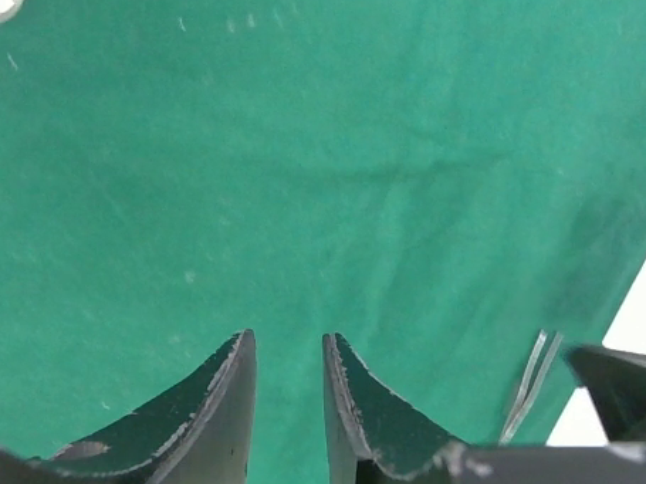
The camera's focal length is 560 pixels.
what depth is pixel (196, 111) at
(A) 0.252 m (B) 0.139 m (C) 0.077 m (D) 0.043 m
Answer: (A) 0.252 m
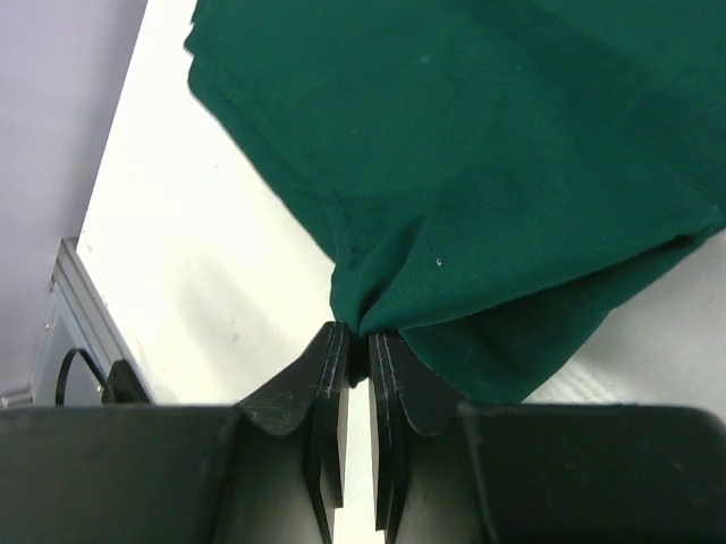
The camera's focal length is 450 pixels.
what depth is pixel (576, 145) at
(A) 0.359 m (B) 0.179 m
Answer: (B) 0.179 m
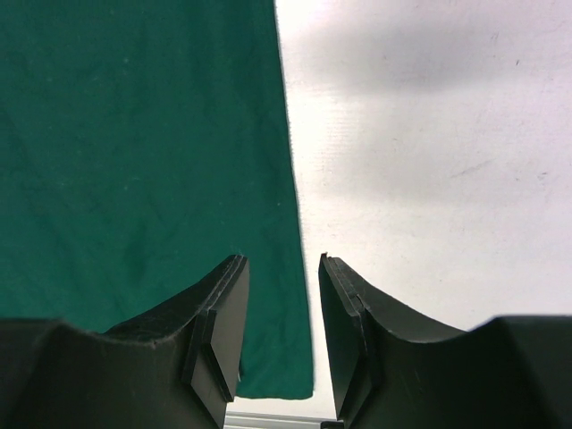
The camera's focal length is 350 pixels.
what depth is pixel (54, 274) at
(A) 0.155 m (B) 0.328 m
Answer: (B) 0.328 m
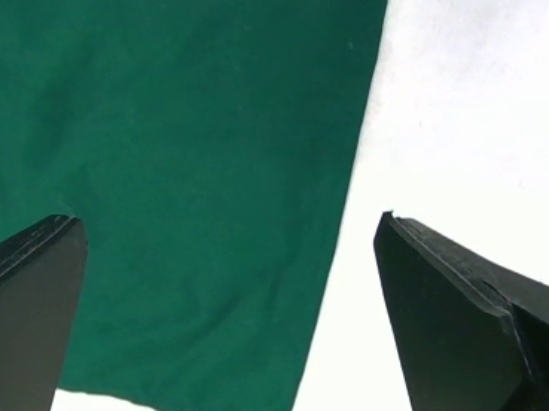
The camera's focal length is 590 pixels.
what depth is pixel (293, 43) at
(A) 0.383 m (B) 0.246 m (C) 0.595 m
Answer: (B) 0.246 m
